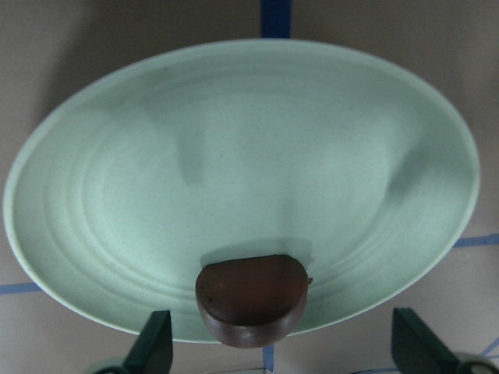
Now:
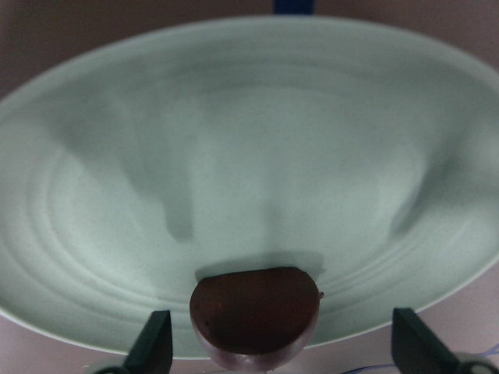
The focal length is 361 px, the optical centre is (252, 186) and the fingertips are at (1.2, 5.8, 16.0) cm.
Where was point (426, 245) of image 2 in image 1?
[398, 232]
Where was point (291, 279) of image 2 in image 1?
[284, 265]
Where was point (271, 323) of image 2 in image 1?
[266, 300]
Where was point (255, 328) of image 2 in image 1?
[252, 304]
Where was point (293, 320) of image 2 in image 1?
[285, 299]
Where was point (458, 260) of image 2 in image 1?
[425, 244]
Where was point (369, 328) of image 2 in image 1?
[355, 312]
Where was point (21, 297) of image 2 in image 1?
[54, 271]
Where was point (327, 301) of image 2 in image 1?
[316, 289]
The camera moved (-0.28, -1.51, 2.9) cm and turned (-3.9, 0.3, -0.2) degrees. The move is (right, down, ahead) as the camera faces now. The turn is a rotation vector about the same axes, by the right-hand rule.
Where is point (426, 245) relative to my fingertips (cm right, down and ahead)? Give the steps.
Same point in image 1: (398, 232)
Lens distortion: small
Without the rotation = (398, 232) rotated by (3.9, -0.3, 0.2) degrees = (395, 208)
Disparity in y = 208 - 245 = -37 px
Pixels from centre = 208 - 186 = 22 px
Depth = (focal length * move down - pixels from centre * move ahead) / disparity = (361 * (-1.51) - 22 * 2.9) / (-37) = (-545.11 - 63.8) / (-37) = -608.91 / (-37) = 16.5 cm
Right of the camera = (x - centre x) * depth / focal length = (426 - 252) * 16.5 / 361 = 8.0 cm
Down from the camera = (y - centre y) * depth / focal length = (245 - 186) * 16.5 / 361 = 2.7 cm
Offset = (right, down, depth) - fingertips = (8.0, 2.7, 16.5) - (1.2, 5.8, 16.0) = (6.8, -3.1, 0.5) cm
Between the fingers? no
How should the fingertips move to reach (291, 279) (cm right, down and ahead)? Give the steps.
Same point in image 1: (284, 265)
Lens distortion: small
Without the rotation = (284, 265) rotated by (3.9, -0.3, 0.2) degrees = (281, 240)
Disparity in y = 240 - 279 = -39 px
Pixels from centre = 240 - 186 = 54 px
Depth = (focal length * move down - pixels from centre * move ahead) / disparity = (361 * (-1.51) - 54 * 2.9) / (-39) = (-545.11 - 156.6) / (-39) = -701.71 / (-39) = 18.0 cm
Right of the camera = (x - centre x) * depth / focal length = (291 - 252) * 18.0 / 361 = 1.9 cm
Down from the camera = (y - centre y) * depth / focal length = (279 - 186) * 18.0 / 361 = 4.6 cm
Offset = (right, down, depth) - fingertips = (1.9, 4.6, 18.0) - (1.2, 5.8, 16.0) = (0.7, -1.2, 2.0) cm
Between the fingers? no
